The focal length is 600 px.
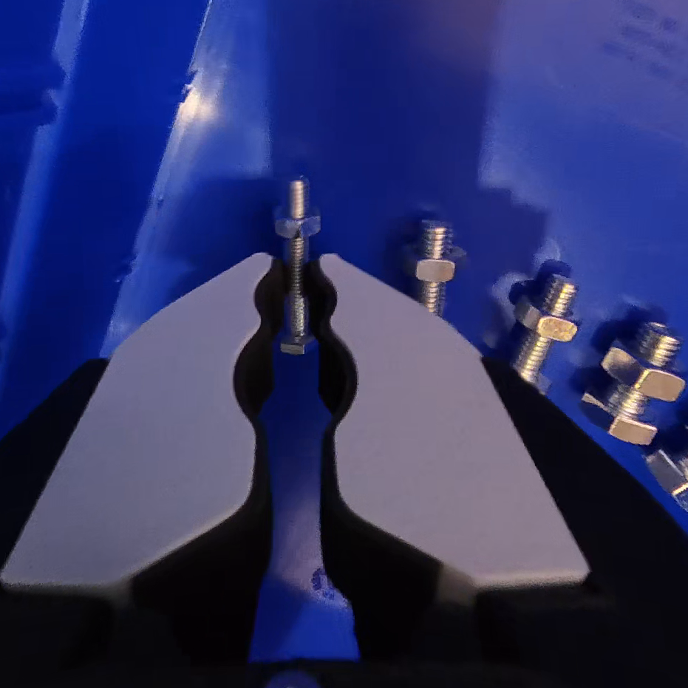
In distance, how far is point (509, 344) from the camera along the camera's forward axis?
6.06 inches

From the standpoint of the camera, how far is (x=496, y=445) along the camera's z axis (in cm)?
8.4

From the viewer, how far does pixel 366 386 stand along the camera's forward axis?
92mm

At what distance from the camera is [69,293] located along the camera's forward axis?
0.120 metres

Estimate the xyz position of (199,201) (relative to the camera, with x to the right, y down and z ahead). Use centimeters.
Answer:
(-3.6, -3.6, 14.0)

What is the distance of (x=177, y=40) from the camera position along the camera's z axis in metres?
0.112

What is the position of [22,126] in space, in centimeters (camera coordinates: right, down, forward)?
(-4.6, -3.2, 7.9)

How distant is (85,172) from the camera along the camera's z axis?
0.335ft

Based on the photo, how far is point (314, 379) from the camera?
6.37 inches

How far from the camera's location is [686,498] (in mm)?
153

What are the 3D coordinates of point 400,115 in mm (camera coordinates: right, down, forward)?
(12, -52, 129)

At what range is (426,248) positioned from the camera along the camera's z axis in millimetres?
133
